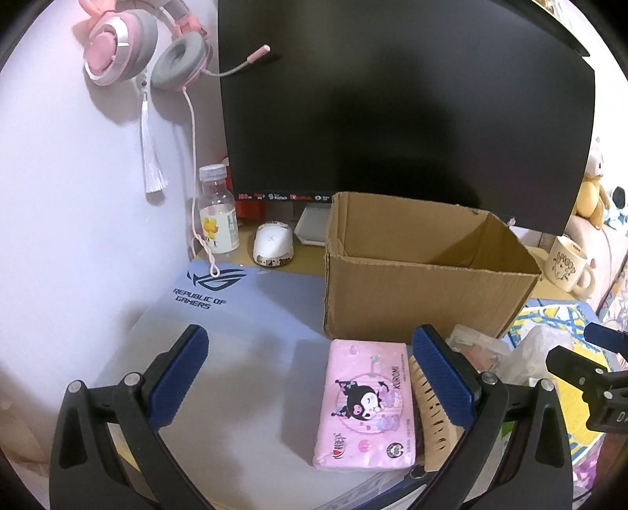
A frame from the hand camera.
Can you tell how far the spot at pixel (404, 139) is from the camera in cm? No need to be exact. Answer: 26
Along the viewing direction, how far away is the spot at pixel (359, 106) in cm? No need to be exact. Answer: 24
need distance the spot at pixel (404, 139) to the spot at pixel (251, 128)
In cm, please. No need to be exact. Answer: 19
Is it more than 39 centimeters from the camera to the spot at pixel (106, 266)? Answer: no
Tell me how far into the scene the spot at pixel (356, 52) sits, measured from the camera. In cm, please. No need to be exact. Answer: 20
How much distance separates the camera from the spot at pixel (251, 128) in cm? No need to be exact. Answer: 27
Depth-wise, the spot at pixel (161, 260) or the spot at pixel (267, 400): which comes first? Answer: spot at pixel (267, 400)
